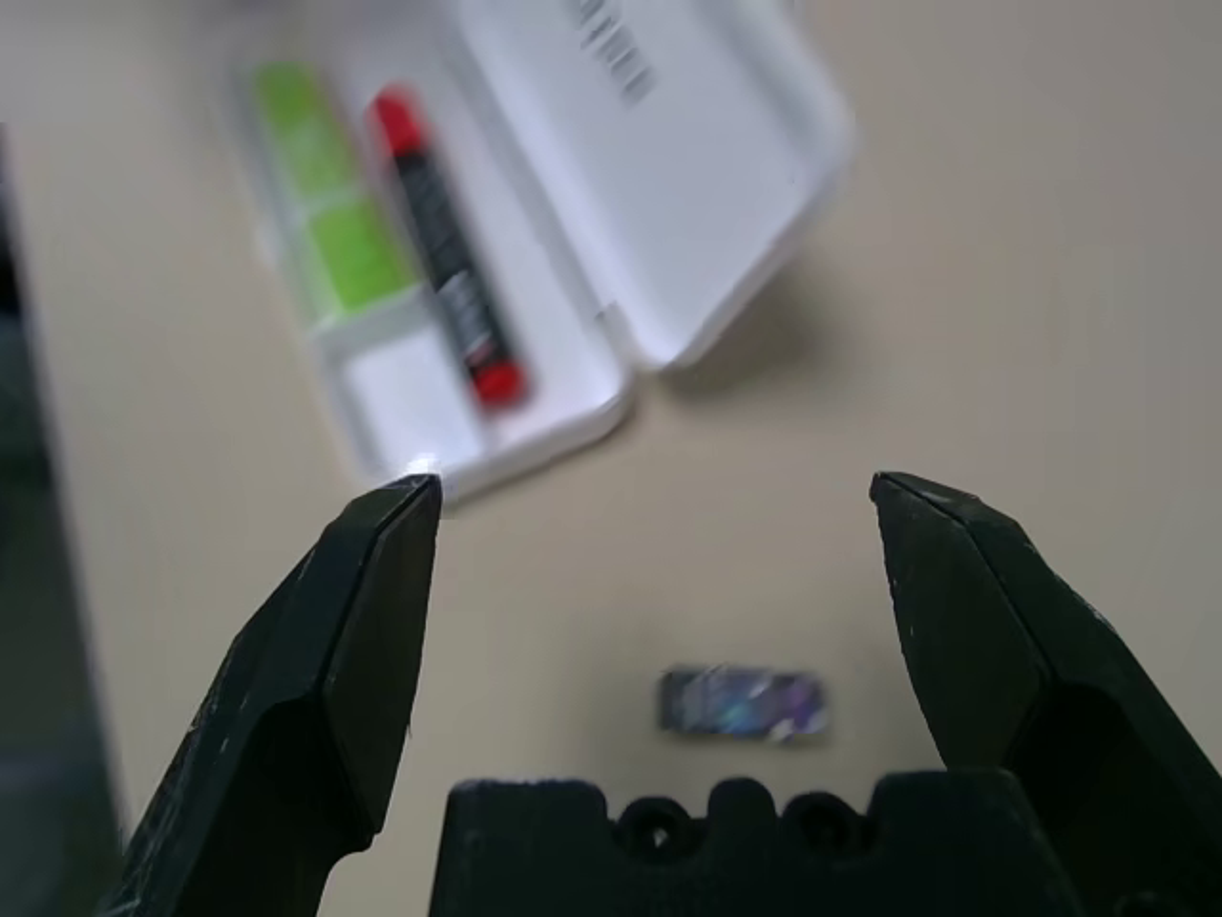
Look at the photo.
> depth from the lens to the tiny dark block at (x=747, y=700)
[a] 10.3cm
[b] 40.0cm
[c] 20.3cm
c
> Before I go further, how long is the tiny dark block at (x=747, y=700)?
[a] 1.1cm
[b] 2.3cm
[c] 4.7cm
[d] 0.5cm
c
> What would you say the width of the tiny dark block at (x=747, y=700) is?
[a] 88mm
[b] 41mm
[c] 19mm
c
